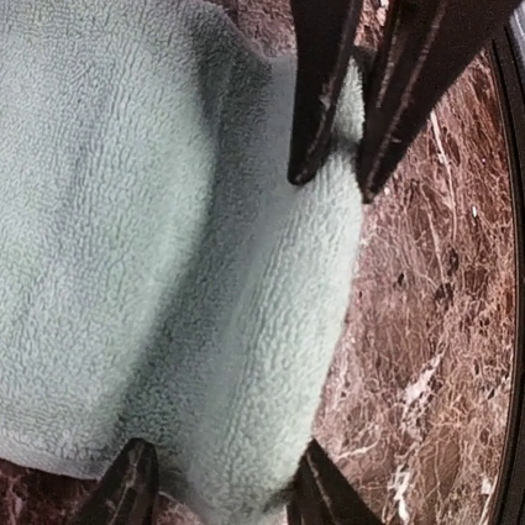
(1) I need the distance from the fingertips to the towel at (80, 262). I need it in metres. Roughly is fine. Just the number.
Solution: 0.06
